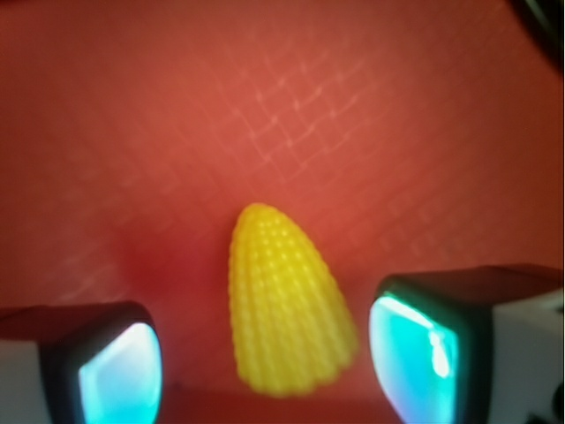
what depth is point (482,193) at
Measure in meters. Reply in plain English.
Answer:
The depth of point (482,193) is 0.097 m.
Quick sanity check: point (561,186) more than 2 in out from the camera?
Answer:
Yes.
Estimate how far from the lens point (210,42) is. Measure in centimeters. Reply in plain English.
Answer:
Point (210,42) has a depth from the camera of 8.3 cm.
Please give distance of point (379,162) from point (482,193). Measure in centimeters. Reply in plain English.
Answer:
distance from point (379,162) to point (482,193) is roughly 4.1 cm
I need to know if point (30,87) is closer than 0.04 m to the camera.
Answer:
No.
